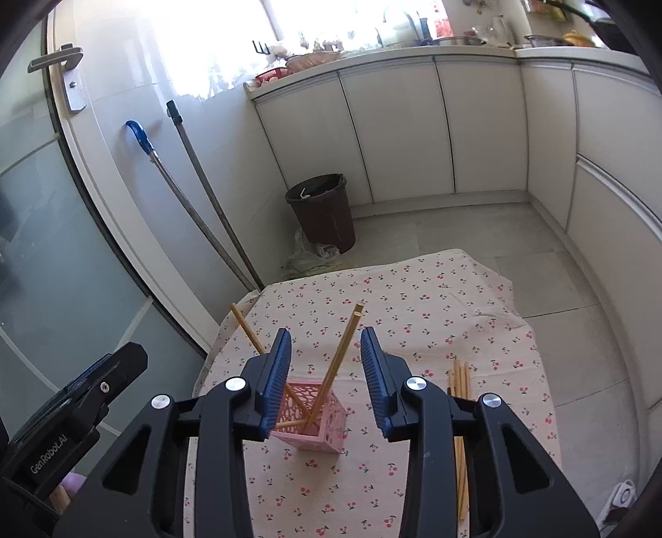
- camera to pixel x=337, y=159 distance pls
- ~105.6 cm.
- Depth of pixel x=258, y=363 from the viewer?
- ~9.2 cm.
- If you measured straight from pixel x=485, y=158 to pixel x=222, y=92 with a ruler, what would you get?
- ~112.3 cm.
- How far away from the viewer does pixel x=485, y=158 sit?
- ~88.1 cm.
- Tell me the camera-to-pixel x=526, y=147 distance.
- ~77.2 cm.
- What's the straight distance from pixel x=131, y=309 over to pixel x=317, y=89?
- ~100.8 cm.
